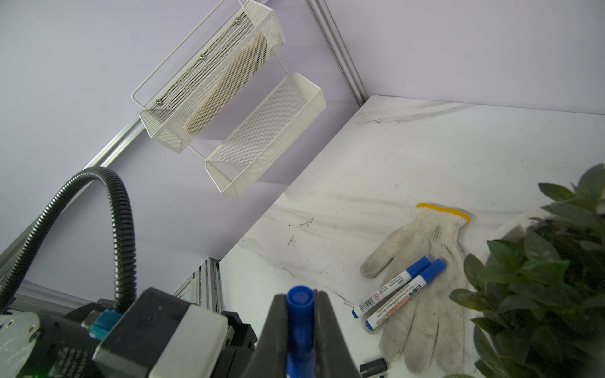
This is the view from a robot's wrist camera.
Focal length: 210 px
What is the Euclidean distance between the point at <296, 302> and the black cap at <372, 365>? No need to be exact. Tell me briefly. About 11 inches, straight-line.
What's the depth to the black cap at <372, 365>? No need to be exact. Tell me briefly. Approximately 11 inches.
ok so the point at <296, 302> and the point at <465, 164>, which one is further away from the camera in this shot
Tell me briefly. I'd go with the point at <465, 164>.
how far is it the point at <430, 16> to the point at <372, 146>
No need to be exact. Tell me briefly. It comes to 10 inches.
